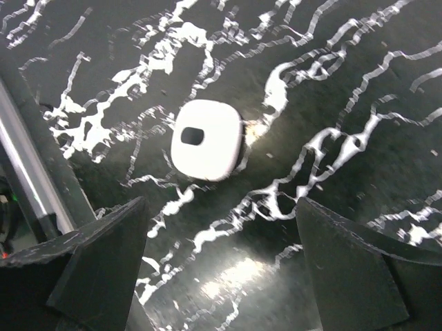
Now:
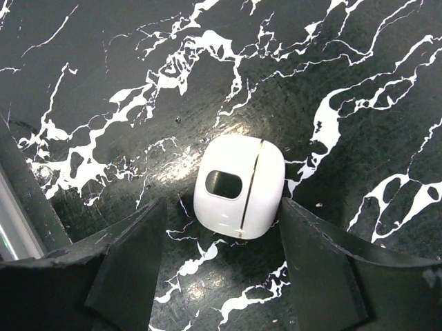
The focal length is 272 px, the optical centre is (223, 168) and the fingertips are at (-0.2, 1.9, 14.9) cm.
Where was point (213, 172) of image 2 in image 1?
[186, 128]
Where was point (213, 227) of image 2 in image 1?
[186, 171]
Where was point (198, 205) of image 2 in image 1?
[174, 154]
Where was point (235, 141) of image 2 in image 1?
[202, 104]
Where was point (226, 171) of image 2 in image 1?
[195, 127]
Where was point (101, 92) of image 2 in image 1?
[107, 73]
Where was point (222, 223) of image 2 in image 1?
[192, 168]
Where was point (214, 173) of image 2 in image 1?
[187, 129]
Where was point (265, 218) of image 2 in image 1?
[225, 163]
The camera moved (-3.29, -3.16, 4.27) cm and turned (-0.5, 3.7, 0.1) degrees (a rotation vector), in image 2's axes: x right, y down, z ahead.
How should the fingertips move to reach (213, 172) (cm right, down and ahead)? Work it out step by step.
Match in image 1: (186, 128)
Lens distortion: small
Corrected for the turn = (186, 128) rotated by (0.5, -3.7, -0.1) degrees = (168, 125)
Parallax in y = 125 − 172 = -47 px
Pixels from centre = 125 − 168 = -43 px
Depth = (focal length × move down − pixels from centre × move ahead) ÷ parallax = (272 × (-3.16) − (-43) × 4.27) ÷ (-47) = (-859.52 − (-183.61)) ÷ (-47) = -675.91 ÷ (-47) = 14.4 cm
Right of the camera = (x − centre x) × depth ÷ focal length = (213 − 223) × 14.4 ÷ 272 = -0.5 cm
Down from the camera = (y − centre y) × depth ÷ focal length = (172 − 168) × 14.4 ÷ 272 = 0.2 cm
Offset = (right, down, depth) − fingertips = (-0.5, 0.2, 14.4) − (-0.2, 1.9, 14.9) = (-0.3, -1.7, -0.5) cm
Is that point where the fingertips would close? maybe
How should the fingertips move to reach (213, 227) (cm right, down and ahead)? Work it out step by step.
Match in image 1: (186, 171)
Lens distortion: small
Corrected for the turn = (186, 171) rotated by (0.5, -3.7, -0.1) degrees = (168, 169)
Parallax in y = 169 − 227 = -58 px
Pixels from centre = 169 − 168 = 1 px
Depth = (focal length × move down − pixels from centre × move ahead) ÷ parallax = (272 × (-3.16) − 1 × 4.27) ÷ (-58) = (-859.52 − 4.27) ÷ (-58) = -863.79 ÷ (-58) = 14.9 cm
Right of the camera = (x − centre x) × depth ÷ focal length = (213 − 223) × 14.9 ÷ 272 = -0.5 cm
Down from the camera = (y − centre y) × depth ÷ focal length = (227 − 168) × 14.9 ÷ 272 = 3.2 cm
Offset = (right, down, depth) − fingertips = (-0.5, 3.2, 14.9) − (-0.2, 1.9, 14.9) = (-0.3, 1.3, 0.0) cm
Is that point where the fingertips would close? yes
